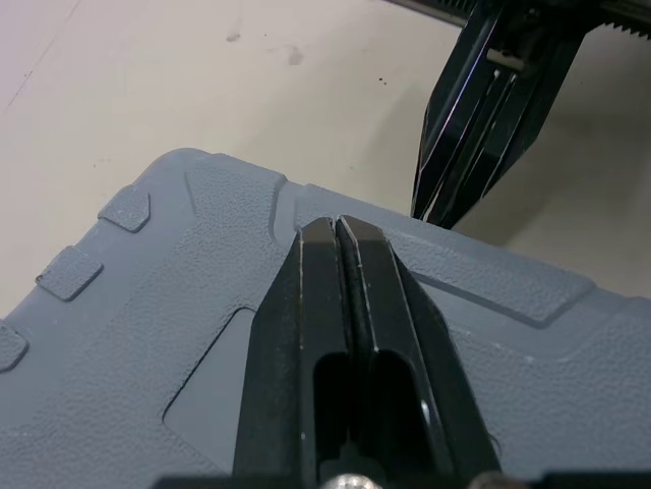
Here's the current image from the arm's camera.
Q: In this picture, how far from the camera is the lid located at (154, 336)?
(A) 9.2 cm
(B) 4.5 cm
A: A
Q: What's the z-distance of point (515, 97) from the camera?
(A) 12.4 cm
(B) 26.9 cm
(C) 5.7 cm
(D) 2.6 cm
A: A
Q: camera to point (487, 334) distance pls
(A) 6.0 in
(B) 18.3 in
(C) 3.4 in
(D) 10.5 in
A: C
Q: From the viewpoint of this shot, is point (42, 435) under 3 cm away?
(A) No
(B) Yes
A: A
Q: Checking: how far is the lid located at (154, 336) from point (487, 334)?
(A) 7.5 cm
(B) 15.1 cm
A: A
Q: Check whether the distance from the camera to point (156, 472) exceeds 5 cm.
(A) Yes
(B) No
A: A
